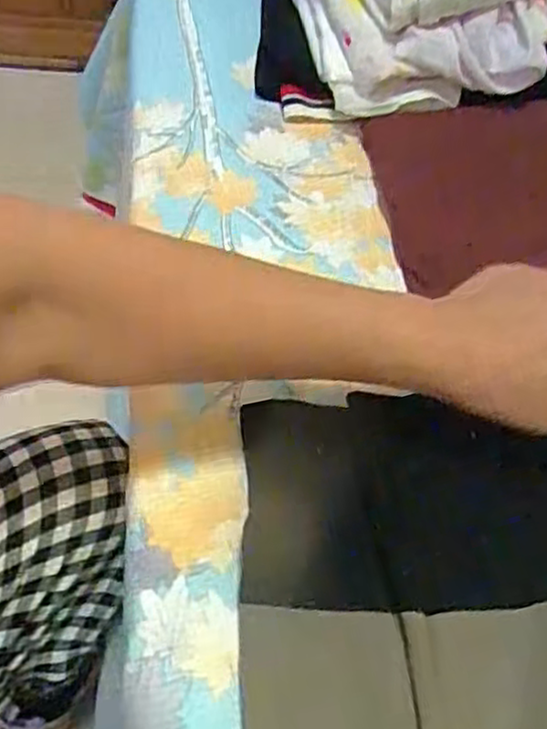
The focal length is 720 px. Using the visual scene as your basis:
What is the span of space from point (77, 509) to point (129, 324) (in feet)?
0.571

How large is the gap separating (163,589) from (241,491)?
2.65 inches

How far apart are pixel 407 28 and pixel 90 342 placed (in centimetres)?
37.6

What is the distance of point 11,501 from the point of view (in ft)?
1.378

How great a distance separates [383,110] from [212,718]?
44.0cm

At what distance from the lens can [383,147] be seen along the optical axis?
56.4 centimetres

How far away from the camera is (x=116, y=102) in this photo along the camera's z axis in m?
0.850

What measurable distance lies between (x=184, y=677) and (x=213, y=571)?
0.171 feet

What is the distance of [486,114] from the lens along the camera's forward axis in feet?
1.832

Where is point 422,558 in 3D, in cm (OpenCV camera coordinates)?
(7.7, 10.0, 39.3)

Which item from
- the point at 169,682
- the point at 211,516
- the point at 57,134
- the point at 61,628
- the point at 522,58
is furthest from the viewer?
the point at 57,134

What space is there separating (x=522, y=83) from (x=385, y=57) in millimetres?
105

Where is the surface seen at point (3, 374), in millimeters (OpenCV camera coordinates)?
(-113, 4, 294)

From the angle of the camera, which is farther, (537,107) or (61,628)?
(537,107)

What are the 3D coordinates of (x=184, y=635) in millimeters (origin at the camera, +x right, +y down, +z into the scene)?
(-45, 135, 371)

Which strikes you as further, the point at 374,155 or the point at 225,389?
the point at 374,155

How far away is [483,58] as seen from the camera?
54.2 cm

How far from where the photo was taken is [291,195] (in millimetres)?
536

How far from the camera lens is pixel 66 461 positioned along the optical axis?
434 mm

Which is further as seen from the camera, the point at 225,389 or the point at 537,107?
the point at 537,107

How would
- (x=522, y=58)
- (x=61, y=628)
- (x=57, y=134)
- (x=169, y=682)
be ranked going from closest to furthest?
(x=169, y=682) < (x=61, y=628) < (x=522, y=58) < (x=57, y=134)

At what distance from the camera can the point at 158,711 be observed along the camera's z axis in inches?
13.99

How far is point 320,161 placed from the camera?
0.556m
